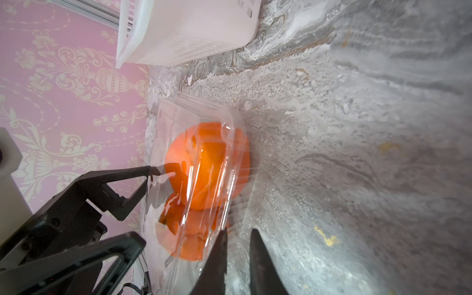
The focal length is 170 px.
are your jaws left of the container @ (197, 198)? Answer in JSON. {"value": false}
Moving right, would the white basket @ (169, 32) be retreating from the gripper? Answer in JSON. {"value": false}
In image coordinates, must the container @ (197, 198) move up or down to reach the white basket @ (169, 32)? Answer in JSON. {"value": "up"}
